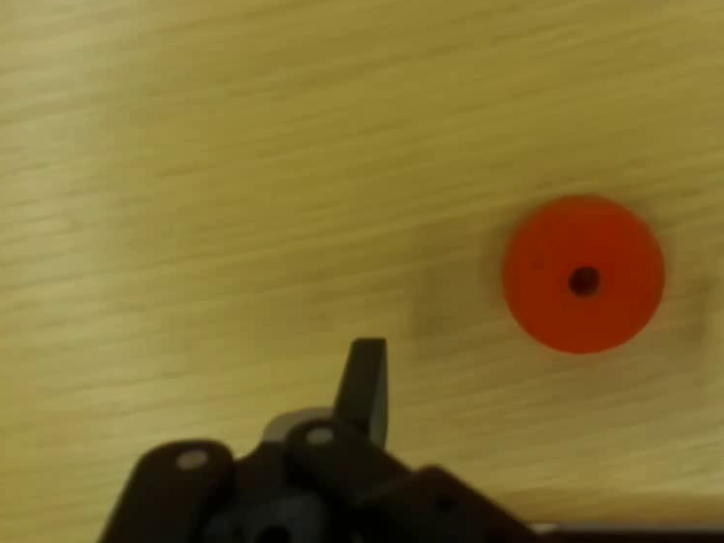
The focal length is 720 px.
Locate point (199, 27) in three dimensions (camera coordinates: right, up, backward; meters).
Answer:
(-0.034, 0.052, -0.159)

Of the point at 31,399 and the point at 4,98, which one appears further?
the point at 31,399

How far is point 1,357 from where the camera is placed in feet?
0.622

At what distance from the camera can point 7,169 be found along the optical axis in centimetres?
17.3

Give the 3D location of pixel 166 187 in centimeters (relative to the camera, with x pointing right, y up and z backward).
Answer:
(-4.4, 1.9, -17.1)

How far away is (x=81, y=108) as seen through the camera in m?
0.167

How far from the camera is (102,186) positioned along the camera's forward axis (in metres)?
0.173

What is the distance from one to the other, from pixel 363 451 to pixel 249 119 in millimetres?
85

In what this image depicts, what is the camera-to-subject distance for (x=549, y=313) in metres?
0.161

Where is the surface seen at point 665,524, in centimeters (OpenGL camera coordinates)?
(8.3, -6.9, -18.7)

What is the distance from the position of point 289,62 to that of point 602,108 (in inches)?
2.75

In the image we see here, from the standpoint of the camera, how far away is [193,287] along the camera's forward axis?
7.02 inches

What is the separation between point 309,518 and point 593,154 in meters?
0.099

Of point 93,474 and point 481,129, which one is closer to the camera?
point 481,129

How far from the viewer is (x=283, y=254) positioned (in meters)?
0.173

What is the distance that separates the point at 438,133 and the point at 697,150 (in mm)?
59

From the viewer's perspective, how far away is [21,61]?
0.165m

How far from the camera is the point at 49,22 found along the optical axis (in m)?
0.162

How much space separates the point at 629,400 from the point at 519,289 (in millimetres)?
46

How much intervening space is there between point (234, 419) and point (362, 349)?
57 mm
